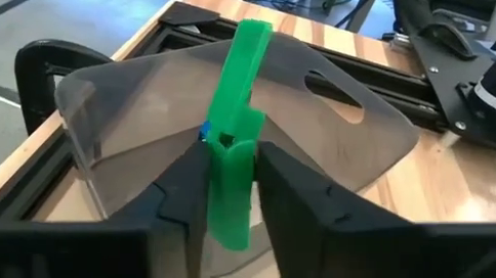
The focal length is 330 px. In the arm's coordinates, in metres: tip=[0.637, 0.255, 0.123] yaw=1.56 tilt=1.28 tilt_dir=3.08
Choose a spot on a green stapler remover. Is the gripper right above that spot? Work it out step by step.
Green stapler remover: pixel (235, 140)
Spot straight below the gripper: (234, 155)
Offset right in the picture ~ -0.002 m
Offset up in the picture ~ -0.003 m
Picture right, in the arm's axes = (cos(yaw), sin(yaw)) = (cos(1.56), sin(1.56)) = (0.011, 1.000)
Picture up, in the arm's axes = (-sin(yaw), cos(yaw)) = (-1.000, 0.011)
Move = offset right * picture right + offset up * picture up = -0.002 * (0.011, 1.000) + (-0.003) * (-1.000, 0.011) = (0.003, -0.002) m
Target = tip + move = (0.637, 0.255) + (0.003, -0.002) = (0.640, 0.253) m
Distance to move = sqrt(0.003**2 + (-0.002)**2) = 0.004 m
Lined up (within 0.02 m)? 0.004 < 0.02, so yes
